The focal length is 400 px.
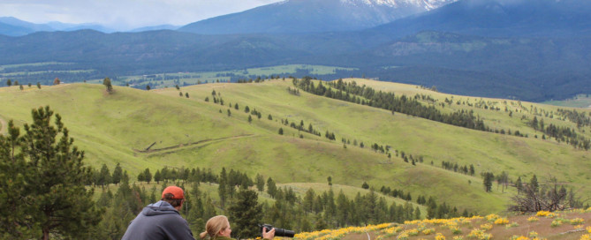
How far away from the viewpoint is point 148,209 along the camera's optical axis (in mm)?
10375

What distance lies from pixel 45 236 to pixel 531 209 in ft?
131

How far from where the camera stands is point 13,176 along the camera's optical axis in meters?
32.2

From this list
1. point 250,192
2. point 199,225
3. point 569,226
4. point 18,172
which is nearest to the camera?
point 569,226

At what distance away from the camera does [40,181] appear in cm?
3341

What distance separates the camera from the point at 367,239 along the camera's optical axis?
2753cm

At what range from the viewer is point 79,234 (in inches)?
1399

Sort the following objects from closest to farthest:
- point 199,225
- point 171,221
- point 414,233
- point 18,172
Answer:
1. point 171,221
2. point 414,233
3. point 18,172
4. point 199,225

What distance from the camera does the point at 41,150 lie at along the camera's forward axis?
114 ft

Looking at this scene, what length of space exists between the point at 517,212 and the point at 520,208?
48 cm

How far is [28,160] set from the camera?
3891 cm

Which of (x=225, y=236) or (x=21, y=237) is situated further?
(x=21, y=237)

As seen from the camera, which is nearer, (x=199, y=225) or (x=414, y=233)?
(x=414, y=233)

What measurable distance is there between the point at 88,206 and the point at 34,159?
605 cm

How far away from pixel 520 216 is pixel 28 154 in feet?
130

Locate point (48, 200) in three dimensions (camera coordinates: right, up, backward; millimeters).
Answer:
(-20459, -6686, -32750)

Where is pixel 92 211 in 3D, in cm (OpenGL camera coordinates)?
(-1846, -831, -3597)

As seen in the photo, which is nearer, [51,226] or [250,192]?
[51,226]

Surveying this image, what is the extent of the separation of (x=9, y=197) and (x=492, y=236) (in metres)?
34.7

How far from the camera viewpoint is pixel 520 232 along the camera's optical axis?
72.1 ft

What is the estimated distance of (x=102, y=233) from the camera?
218 ft

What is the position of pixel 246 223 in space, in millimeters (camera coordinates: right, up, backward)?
(-7420, -15852, -60469)

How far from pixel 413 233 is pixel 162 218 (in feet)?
68.0
